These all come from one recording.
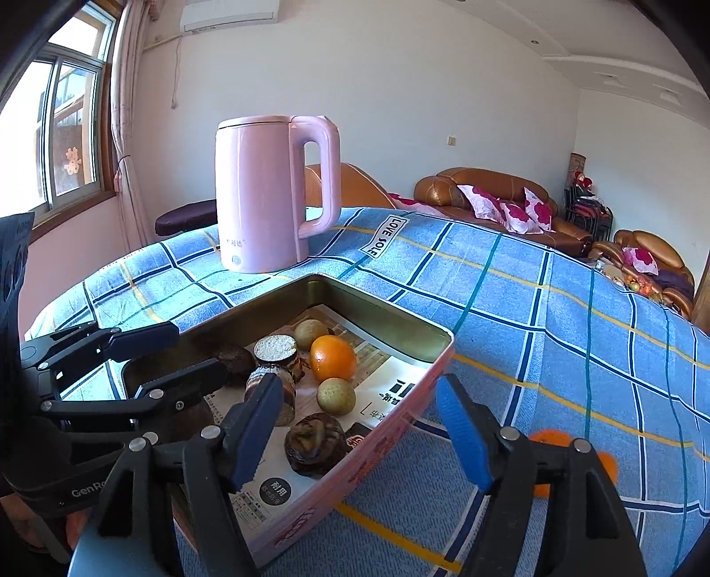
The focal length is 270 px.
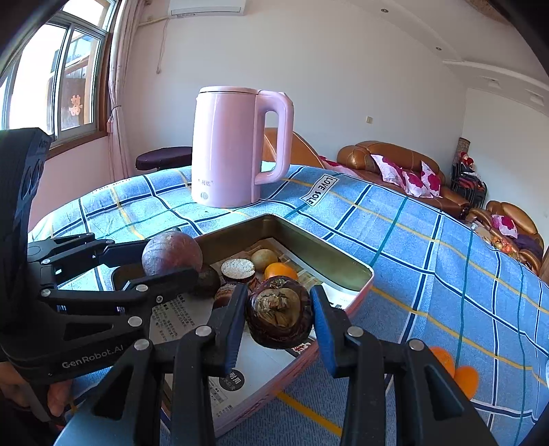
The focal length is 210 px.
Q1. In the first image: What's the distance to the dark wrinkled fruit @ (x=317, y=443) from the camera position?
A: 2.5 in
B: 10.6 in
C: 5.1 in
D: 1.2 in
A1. C

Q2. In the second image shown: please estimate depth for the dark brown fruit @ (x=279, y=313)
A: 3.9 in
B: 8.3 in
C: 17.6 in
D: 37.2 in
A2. A

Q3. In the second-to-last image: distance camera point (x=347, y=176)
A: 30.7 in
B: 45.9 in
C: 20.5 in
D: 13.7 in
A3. B

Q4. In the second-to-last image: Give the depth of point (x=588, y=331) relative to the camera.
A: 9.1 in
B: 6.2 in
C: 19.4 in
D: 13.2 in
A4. A

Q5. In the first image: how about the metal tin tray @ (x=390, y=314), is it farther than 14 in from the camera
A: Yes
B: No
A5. B

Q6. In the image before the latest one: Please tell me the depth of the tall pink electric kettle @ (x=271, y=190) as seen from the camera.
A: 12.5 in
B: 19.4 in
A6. A

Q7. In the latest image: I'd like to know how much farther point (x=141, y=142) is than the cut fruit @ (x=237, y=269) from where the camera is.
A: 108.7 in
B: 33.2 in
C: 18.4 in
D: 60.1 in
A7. D

